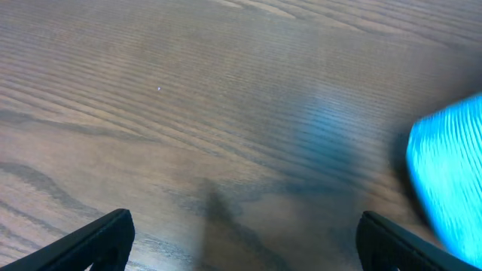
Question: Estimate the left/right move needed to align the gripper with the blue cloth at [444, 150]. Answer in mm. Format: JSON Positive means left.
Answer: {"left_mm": -122}

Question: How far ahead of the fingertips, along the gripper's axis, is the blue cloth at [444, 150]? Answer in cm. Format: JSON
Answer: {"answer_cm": 5.6}

